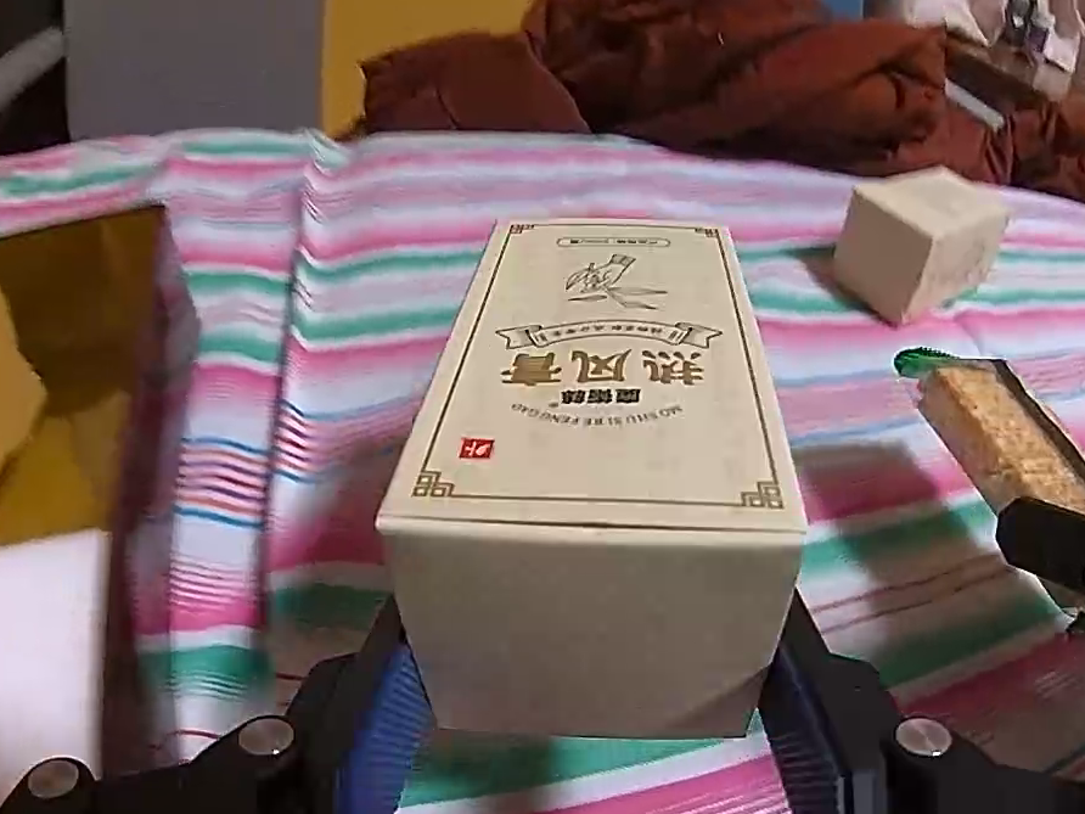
1. is the tall cream box at [590, 522] down or up from the white block at [921, 237] in the photo? one word answer
down
2. With respect to the camera, is the tall cream box at [590, 522] moved farther or closer when it's brought to the white block at [921, 237]?
farther
3. Which horizontal direction does the tall cream box at [590, 522] take toward the white block at [921, 237] in this image, right or left?
right
4. Is the tall cream box at [590, 522] thinner than 7 centimetres in width? Return a boolean.
true
